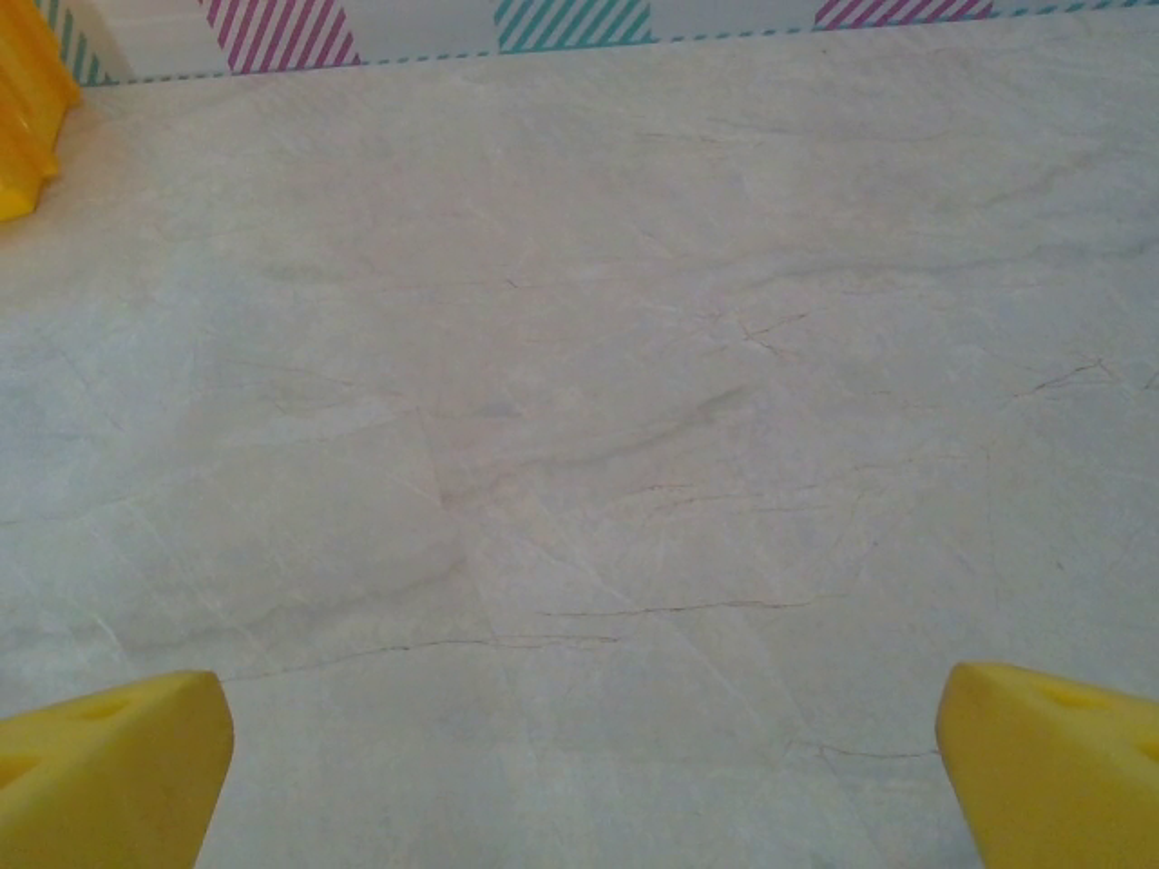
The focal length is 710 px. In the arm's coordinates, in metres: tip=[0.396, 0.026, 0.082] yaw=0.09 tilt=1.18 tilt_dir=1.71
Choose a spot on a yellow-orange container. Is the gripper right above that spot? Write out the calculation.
Yellow-orange container: at (38, 89)
Going straight down, the gripper lands at: (617, 828)
Error right in the image ≈ -0.279 m
Error up in the image ≈ 0.336 m
Image right, in the arm's axes = (cos(yaw), sin(yaw)) = (cos(0.09), sin(0.09)) = (0.996, 0.090)
Image up, in the arm's axes = (-sin(yaw), cos(yaw)) = (-0.090, 0.996)
Move = error right · image right + error up · image up = -0.279 · (0.996, 0.090) + 0.336 · (-0.090, 0.996) = (-0.308, 0.310) m
Goal = tip + move = (0.396, 0.026) + (-0.308, 0.310) = (0.088, 0.336) m
Length of the move = √((-0.308)² + 0.310²) = 0.437 m
Lined up (within 0.02 m)? 0.437 ≥ 0.02, so no
